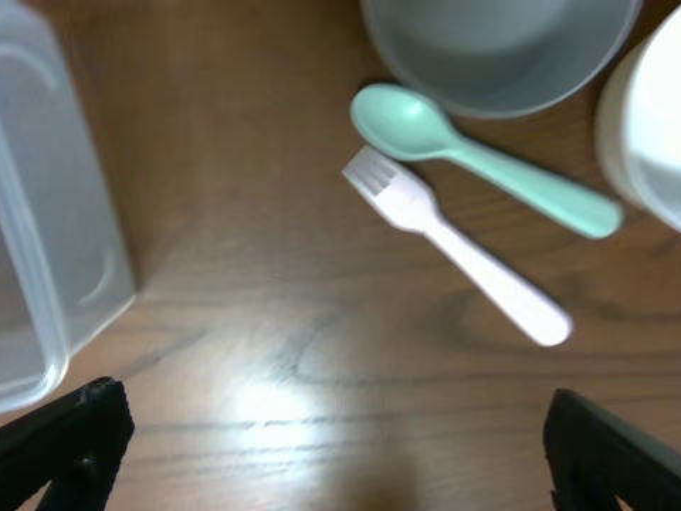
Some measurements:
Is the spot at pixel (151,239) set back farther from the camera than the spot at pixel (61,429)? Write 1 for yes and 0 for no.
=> 1
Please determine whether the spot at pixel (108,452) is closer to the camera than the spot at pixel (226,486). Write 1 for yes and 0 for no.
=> 1
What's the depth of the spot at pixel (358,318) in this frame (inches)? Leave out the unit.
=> 10.6
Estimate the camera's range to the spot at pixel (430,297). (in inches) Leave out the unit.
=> 10.5
